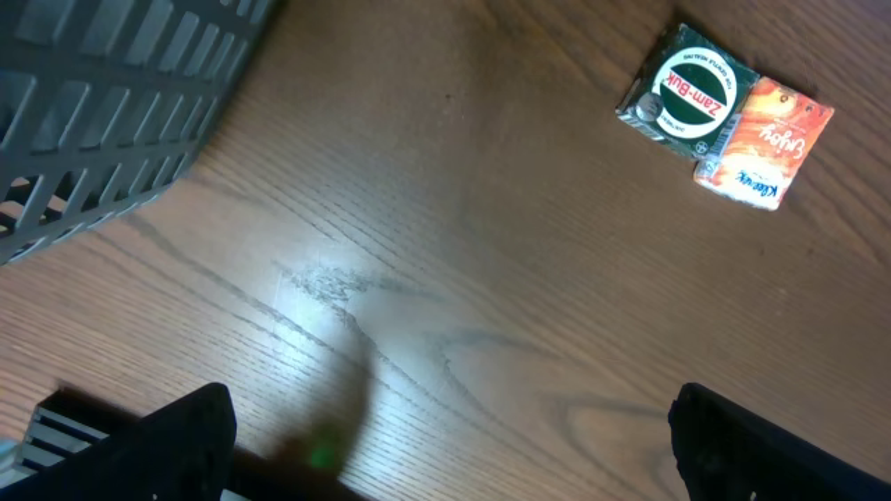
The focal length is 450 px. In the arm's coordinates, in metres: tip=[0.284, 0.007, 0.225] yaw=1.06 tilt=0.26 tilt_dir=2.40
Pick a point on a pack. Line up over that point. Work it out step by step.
Pack: at (765, 139)
Spot straight below the gripper: (427, 232)
Gap right in the picture ~ 0.217 m
Gap up in the picture ~ 0.067 m
Picture right, in the arm's axes = (cos(yaw), sin(yaw)) = (cos(1.06), sin(1.06)) = (0.489, 0.872)
Picture up, in the arm's axes = (-sin(yaw), cos(yaw)) = (-0.872, 0.489)
Move = gap right * picture right + gap up * picture up = 0.217 * (0.489, 0.872) + 0.067 * (-0.872, 0.489) = (0.048, 0.222) m
Goal = tip + move = (0.284, 0.007) + (0.048, 0.222) = (0.332, 0.229) m
Distance to move = sqrt(0.048**2 + 0.222**2) = 0.227 m
Already lined up (within 0.02 m)? 0.227 >= 0.02, so no
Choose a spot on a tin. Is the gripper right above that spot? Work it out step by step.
Tin: at (692, 102)
Spot straight below the gripper: (427, 232)
Gap right in the picture ~ 0.169 m
Gap up in the picture ~ 0.089 m
Picture right, in the arm's axes = (cos(yaw), sin(yaw)) = (cos(1.06), sin(1.06)) = (0.489, 0.872)
Picture up, in the arm's axes = (-sin(yaw), cos(yaw)) = (-0.872, 0.489)
Move = gap right * picture right + gap up * picture up = 0.169 * (0.489, 0.872) + 0.089 * (-0.872, 0.489) = (0.005, 0.191) m
Goal = tip + move = (0.284, 0.007) + (0.005, 0.191) = (0.289, 0.198) m
Distance to move = sqrt(0.005**2 + 0.191**2) = 0.191 m
Lined up (within 0.02 m)? 0.191 >= 0.02, so no
